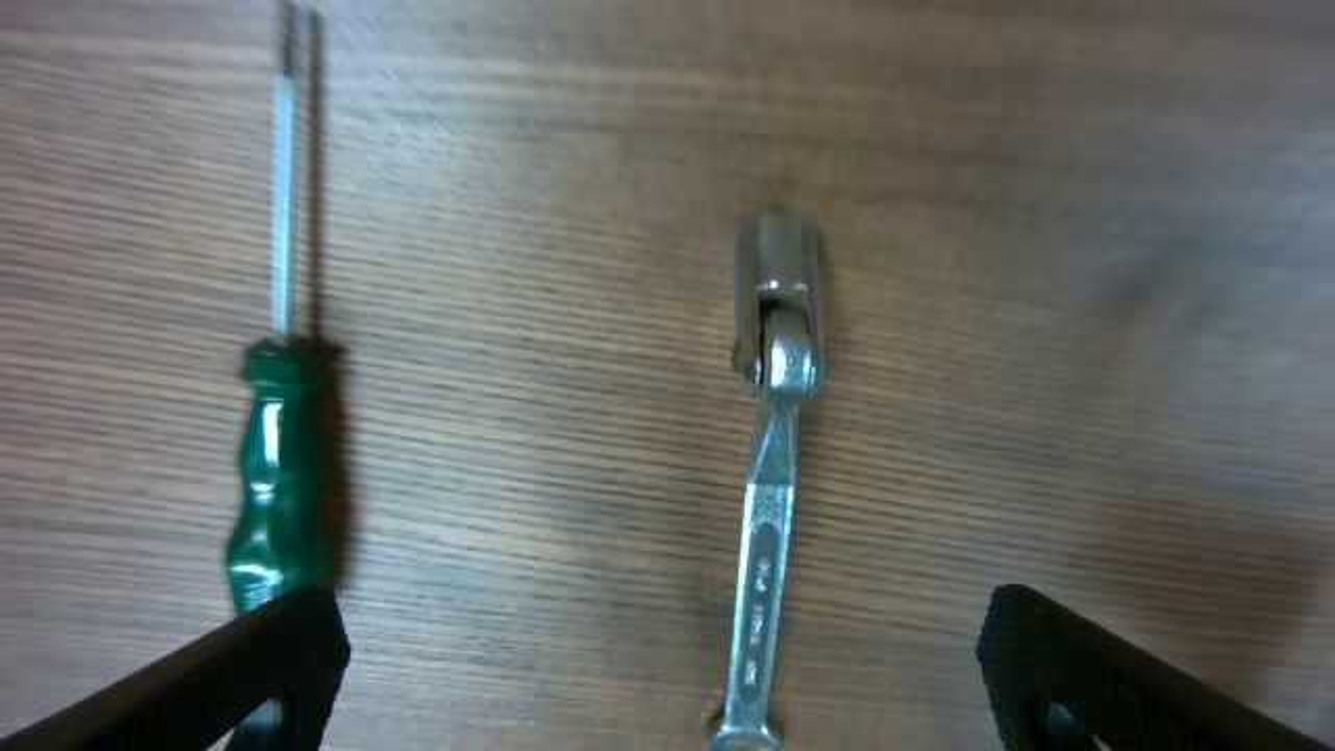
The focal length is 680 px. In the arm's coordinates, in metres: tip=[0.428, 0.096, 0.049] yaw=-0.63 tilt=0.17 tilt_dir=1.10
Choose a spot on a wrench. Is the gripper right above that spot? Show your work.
Wrench: at (781, 336)
Where the gripper would land: (674, 446)
Offset right in the image ≈ 0.019 m
Offset up in the image ≈ 0.033 m
Image right, in the arm's axes = (cos(yaw), sin(yaw)) = (cos(-0.63), sin(-0.63)) = (0.808, -0.589)
Image up, in the arm's axes = (-sin(yaw), cos(yaw)) = (0.589, 0.808)
Move = offset right · image right + offset up · image up = 0.019 · (0.808, -0.589) + 0.033 · (0.589, 0.808) = (0.035, 0.015) m
Target = tip + move = (0.428, 0.096) + (0.035, 0.015) = (0.463, 0.111) m
Distance to move = √(0.035² + 0.015²) = 0.038 m
Lined up (within 0.02 m)? 0.038 ≥ 0.02, so no
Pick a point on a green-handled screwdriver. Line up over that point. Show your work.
Green-handled screwdriver: at (280, 539)
Where the gripper would land: (674, 446)
Offset right in the image ≈ -0.084 m
Offset up in the image ≈ -0.017 m
Image right, in the arm's axes = (cos(yaw), sin(yaw)) = (cos(-0.63), sin(-0.63)) = (0.808, -0.589)
Image up, in the arm's axes = (-sin(yaw), cos(yaw)) = (0.589, 0.808)
Move = offset right · image right + offset up · image up = -0.084 · (0.808, -0.589) + (-0.017) · (0.589, 0.808) = (-0.078, 0.036) m
Target = tip + move = (0.428, 0.096) + (-0.078, 0.036) = (0.350, 0.132) m
Distance to move = √((-0.078)² + 0.036²) = 0.086 m
Lined up before moving (within 0.02 m)? 0.086 ≥ 0.02, so no
